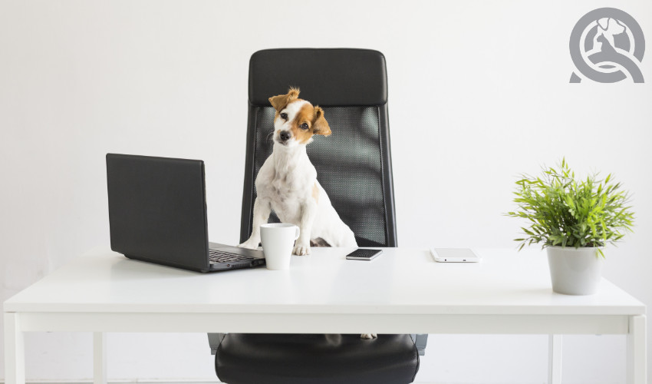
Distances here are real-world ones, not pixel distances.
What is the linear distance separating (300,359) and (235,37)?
145 cm

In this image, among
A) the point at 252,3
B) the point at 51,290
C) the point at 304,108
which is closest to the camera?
the point at 51,290

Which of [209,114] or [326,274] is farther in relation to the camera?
[209,114]

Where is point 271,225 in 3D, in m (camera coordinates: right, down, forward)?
(-0.11, 0.07, 1.28)

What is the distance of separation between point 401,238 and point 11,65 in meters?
1.59

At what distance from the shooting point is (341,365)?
4.23 ft

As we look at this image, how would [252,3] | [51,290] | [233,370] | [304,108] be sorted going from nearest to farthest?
[51,290] → [233,370] → [304,108] → [252,3]

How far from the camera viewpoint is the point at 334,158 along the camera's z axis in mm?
1731

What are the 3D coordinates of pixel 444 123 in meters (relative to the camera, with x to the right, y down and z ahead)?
(0.44, -0.26, 2.44)

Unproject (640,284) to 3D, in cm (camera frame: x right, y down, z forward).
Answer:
(119, 35, 249)

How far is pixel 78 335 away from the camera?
8.25 ft

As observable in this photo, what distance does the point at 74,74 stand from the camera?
2.42 metres

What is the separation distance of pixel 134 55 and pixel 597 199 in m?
1.86

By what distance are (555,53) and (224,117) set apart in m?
1.25

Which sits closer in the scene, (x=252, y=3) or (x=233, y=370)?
(x=233, y=370)

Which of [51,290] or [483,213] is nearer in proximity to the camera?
[51,290]

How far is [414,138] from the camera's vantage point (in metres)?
2.45

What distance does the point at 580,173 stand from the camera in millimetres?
2467

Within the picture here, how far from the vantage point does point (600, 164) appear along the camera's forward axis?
8.05ft

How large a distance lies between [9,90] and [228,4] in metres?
0.87

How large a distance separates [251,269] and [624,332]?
0.66 m

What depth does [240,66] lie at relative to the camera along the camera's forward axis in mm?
2420

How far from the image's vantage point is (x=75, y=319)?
3.34ft
